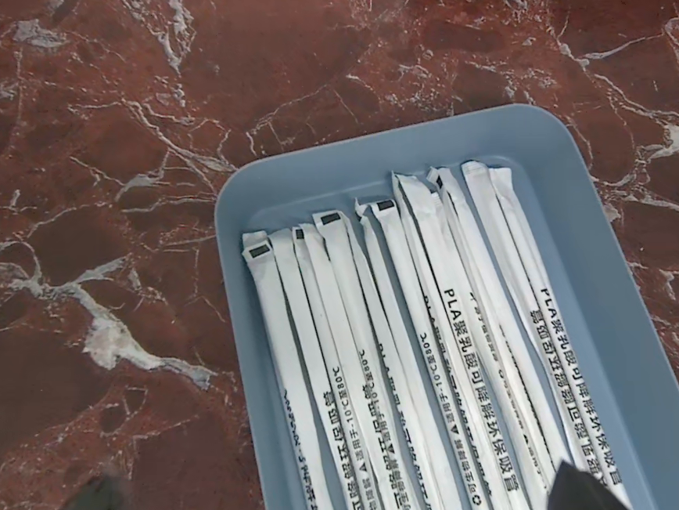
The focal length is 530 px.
Seen from the camera, the surface at (242, 187) lies at a depth of 25.7 centimetres.
The picture puts the surface at (86, 363) at a depth of 26.6 centimetres.
In camera coordinates, the surface at (565, 269) has a depth of 29.1 centimetres.
The z-distance from the camera to the surface at (594, 387) is 27.7 centimetres.
By my estimate, the surface at (472, 488) is 25.3 centimetres from the camera.
The surface at (612, 410) sits 27.4 centimetres from the camera.
The distance between the lens and the surface at (493, 467) is 25.7 centimetres.
The estimated distance from the surface at (565, 269) to the surface at (242, 187) is 17.8 centimetres.
